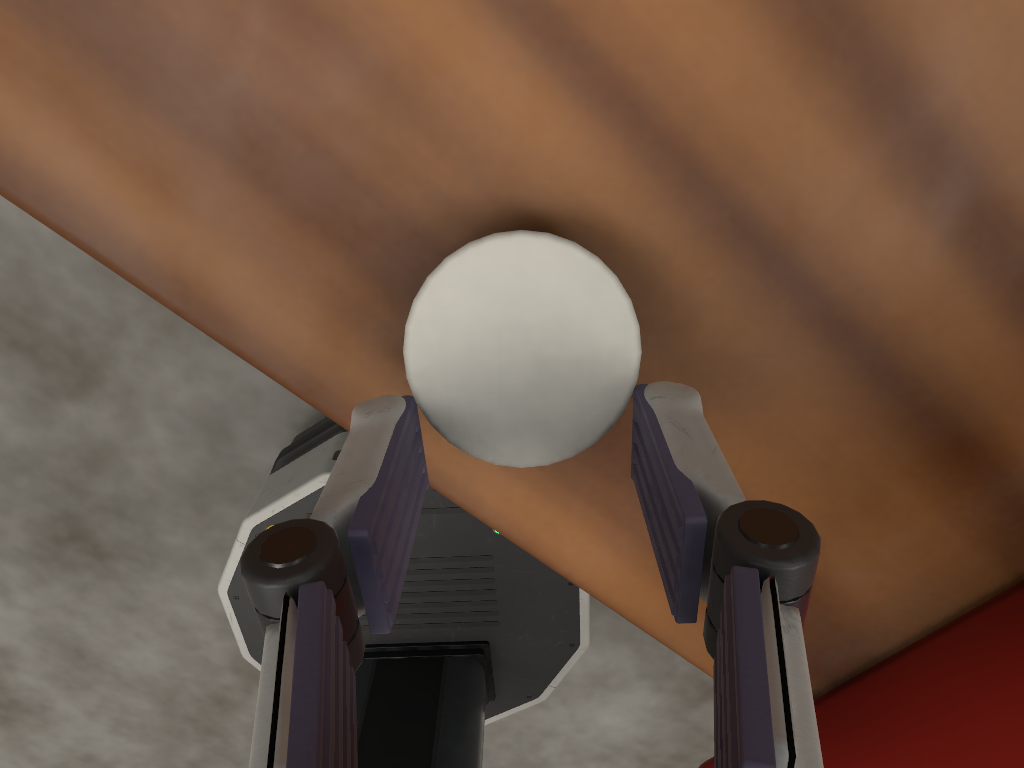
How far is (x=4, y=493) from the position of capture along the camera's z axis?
120.3 cm

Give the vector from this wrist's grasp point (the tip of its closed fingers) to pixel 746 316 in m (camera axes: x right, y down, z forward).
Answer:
(0.052, -0.034, 0.020)

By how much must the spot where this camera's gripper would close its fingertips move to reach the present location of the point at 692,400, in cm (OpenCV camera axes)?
(3.3, -1.5, -0.4)

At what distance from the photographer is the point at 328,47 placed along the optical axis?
0.422 feet

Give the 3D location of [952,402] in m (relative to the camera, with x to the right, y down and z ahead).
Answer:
(0.111, 0.005, 0.165)

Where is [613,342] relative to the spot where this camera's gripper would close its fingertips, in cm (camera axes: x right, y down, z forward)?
(1.8, -2.7, -0.2)

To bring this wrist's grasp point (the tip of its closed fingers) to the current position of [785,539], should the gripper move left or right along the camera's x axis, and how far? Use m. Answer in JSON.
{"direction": "right", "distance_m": 0.036}

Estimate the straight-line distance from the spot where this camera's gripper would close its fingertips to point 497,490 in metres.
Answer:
0.05

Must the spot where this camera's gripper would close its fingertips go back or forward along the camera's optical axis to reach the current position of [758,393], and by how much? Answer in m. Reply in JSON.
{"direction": "forward", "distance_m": 0.030}

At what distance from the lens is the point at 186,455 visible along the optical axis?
115.6cm

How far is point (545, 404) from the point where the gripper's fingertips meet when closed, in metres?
0.01

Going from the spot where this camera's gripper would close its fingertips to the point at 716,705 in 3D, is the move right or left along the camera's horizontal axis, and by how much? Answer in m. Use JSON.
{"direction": "right", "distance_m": 0.026}

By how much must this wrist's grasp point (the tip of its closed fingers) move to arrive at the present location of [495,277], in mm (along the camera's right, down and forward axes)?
(-6, -40, -3)

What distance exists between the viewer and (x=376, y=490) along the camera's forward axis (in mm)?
113

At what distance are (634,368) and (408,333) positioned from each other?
4.7 cm

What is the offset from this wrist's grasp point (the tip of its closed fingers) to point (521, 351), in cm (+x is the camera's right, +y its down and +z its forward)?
(-0.1, -2.5, -0.2)

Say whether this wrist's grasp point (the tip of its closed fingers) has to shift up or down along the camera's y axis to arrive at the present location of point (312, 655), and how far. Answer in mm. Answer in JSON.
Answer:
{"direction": "down", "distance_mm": 17}

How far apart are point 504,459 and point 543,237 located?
4.7 centimetres

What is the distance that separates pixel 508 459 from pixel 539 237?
4.6cm

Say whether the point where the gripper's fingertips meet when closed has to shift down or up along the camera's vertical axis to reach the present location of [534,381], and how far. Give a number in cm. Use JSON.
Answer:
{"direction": "up", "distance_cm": 1.9}
